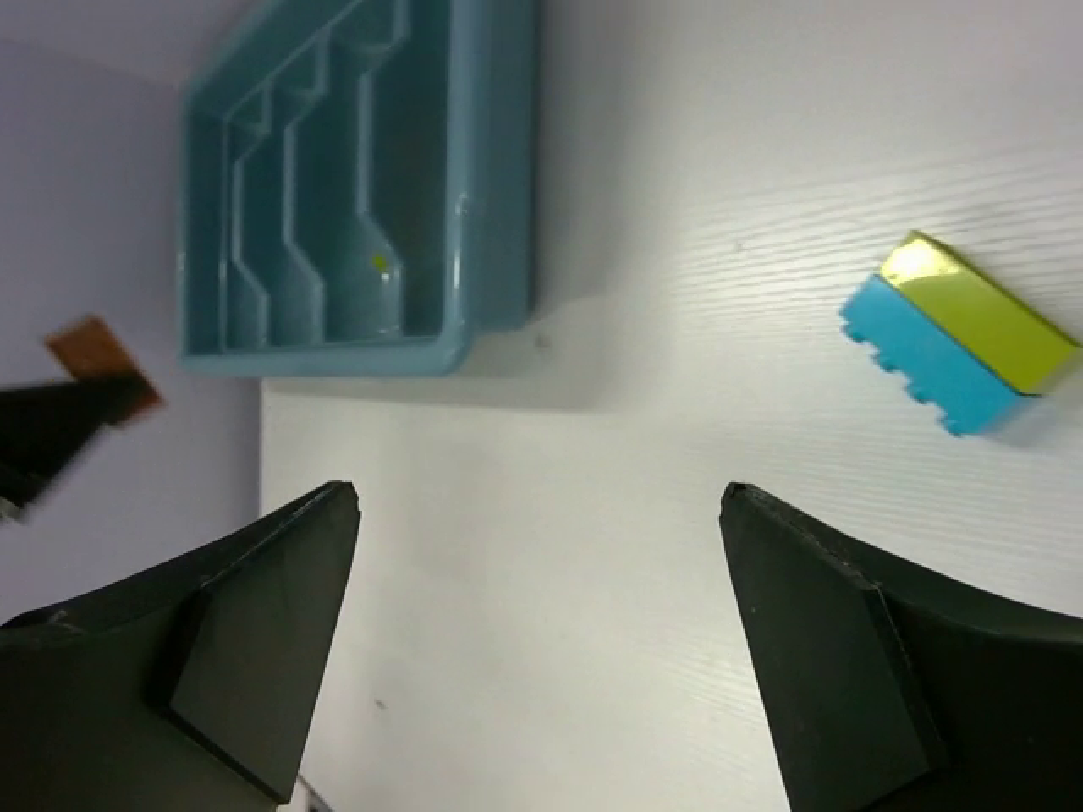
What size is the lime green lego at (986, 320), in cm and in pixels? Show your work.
Real size ≈ 6.4 cm
Edges: (895, 253), (1060, 376)
Size in pixels = √((1060 − 895)² + (376 − 253)²) = 206 px
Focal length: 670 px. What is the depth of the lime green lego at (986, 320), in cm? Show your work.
Distance = focal length × real size / size in pixels = 670 × 6.4 / 206 = 20.8 cm
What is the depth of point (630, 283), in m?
0.362
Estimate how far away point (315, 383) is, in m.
0.660
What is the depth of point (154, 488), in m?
0.745
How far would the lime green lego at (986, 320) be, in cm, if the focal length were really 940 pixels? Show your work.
Distance = focal length × real size / size in pixels = 940 × 6.4 / 206 = 29.2 cm
